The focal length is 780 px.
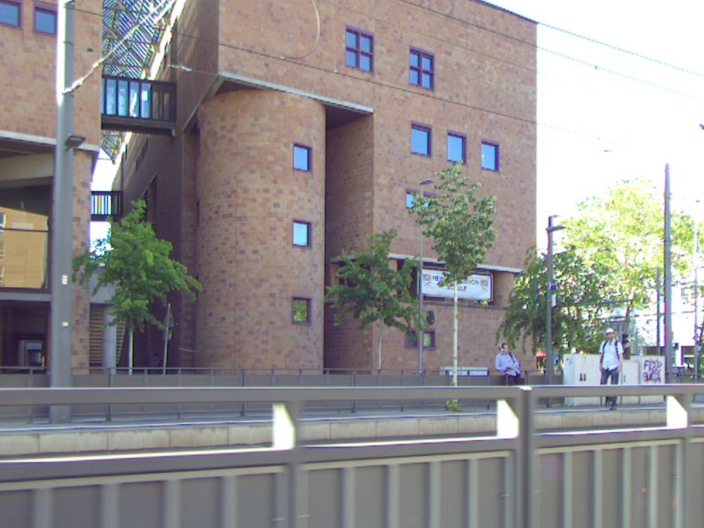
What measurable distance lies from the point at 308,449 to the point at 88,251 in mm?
15122

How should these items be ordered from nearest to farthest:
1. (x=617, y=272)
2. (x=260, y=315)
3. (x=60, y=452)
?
(x=60, y=452)
(x=260, y=315)
(x=617, y=272)

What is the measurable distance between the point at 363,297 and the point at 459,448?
1877cm

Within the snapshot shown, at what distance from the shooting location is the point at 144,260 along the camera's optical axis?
79.1 ft

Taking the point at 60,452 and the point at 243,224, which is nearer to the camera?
the point at 60,452

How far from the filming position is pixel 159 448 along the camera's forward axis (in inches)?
442

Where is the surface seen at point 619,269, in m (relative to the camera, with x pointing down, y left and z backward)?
(0.71, -26.21, -80.57)

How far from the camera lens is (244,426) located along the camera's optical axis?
12.5 m

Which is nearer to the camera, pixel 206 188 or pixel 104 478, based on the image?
pixel 104 478

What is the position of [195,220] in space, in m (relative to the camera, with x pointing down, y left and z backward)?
(-1.95, 7.31, -35.98)

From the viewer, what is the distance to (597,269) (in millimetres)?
73420

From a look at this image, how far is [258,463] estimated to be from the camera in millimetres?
9511

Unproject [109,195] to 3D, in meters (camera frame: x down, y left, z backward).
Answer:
(-5.98, 21.95, -69.37)

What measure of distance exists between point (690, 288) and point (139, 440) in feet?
207

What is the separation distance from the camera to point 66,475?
24.9 feet

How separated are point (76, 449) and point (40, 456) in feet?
3.81

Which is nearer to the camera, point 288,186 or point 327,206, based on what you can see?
point 288,186

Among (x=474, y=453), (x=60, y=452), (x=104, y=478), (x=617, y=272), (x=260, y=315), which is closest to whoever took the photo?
(x=104, y=478)

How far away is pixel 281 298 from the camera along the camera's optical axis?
34399mm

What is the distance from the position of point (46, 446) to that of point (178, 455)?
195 centimetres

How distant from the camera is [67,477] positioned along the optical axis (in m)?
7.63

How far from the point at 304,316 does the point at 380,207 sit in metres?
6.86

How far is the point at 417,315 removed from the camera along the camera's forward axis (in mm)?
32278
